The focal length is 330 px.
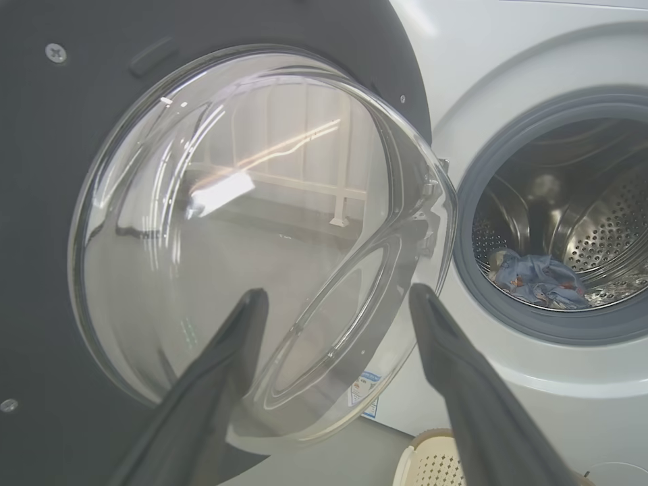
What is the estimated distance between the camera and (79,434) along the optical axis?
0.192 metres

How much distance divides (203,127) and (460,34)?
34.6 centimetres

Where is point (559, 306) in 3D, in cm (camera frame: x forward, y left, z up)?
(50.5, -38.9, -10.5)

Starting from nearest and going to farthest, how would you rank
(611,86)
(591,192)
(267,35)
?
(267,35) → (611,86) → (591,192)

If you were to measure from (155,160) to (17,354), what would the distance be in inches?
4.59

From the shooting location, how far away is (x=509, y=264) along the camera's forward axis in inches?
21.97

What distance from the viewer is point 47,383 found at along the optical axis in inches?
6.88

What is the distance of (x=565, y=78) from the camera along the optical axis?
354 mm

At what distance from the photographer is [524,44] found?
350 mm

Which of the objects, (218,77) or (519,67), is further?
(519,67)

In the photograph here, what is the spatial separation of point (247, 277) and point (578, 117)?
1.343 feet

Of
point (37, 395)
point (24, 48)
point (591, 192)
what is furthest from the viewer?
point (591, 192)

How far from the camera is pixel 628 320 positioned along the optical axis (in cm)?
39.6

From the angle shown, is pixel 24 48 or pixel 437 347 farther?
pixel 24 48

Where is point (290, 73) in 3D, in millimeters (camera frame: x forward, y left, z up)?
(210, 20, 105)

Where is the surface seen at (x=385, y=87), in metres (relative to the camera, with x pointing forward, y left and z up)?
(0.296, -0.055, 0.139)

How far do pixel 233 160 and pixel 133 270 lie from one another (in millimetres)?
79

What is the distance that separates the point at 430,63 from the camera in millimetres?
395

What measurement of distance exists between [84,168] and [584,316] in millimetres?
593

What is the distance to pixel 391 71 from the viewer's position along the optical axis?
0.297 meters

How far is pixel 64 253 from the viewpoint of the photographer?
0.167 metres

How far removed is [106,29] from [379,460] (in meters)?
0.678

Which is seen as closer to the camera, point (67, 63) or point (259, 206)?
point (67, 63)
